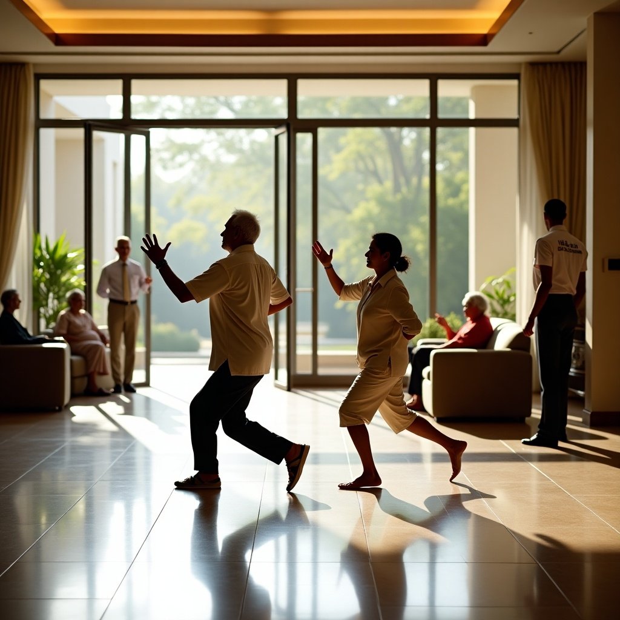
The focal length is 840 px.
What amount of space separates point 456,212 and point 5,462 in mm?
10206

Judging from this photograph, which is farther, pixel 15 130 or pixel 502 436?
pixel 15 130

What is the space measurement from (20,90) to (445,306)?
7084 millimetres

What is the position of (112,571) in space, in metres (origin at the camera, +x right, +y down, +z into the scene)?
(-0.76, 1.00, 3.22)

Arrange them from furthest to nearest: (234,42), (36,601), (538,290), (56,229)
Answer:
(56,229), (234,42), (538,290), (36,601)

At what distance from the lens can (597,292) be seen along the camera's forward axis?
677cm

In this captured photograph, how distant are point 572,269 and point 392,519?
2.67m

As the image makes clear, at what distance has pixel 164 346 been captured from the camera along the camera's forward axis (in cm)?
1953

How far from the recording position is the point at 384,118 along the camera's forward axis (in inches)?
365

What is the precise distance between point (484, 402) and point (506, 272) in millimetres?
4365

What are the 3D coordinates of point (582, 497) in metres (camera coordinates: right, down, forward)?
(1.43, 0.99, 4.40)

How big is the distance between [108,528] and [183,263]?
17.4 meters

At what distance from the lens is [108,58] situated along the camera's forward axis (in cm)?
887

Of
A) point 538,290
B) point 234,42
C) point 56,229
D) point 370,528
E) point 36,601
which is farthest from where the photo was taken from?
point 56,229

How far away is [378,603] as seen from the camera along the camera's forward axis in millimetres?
2898

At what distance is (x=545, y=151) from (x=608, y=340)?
2.86 metres

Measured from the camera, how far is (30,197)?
9242 millimetres

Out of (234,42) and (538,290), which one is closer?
(538,290)

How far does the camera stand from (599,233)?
22.2 feet

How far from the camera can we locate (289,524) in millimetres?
3869

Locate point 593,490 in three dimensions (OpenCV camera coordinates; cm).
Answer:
(155, 98, 456)

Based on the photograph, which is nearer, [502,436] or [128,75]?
[502,436]

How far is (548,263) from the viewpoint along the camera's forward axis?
224 inches
